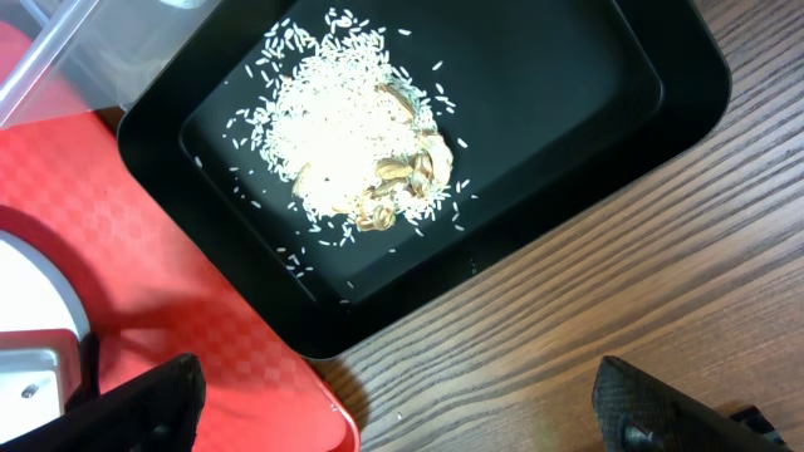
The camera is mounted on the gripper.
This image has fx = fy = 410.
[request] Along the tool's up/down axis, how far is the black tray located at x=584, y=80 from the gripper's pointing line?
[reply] Move 0.052 meters up.
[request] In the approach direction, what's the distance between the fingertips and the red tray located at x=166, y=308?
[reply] 0.190 meters along the approach axis.
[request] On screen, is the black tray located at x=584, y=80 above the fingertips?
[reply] Yes.
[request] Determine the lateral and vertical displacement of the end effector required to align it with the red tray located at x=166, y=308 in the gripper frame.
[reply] The gripper should go 0.184 meters left and 0.121 meters down.
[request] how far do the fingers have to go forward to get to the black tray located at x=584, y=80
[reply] Around 0.155 meters to go.
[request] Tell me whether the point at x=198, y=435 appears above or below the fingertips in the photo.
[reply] The point at x=198, y=435 appears below the fingertips in the photo.
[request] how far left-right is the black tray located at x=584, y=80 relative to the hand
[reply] 0.098 meters right or so.
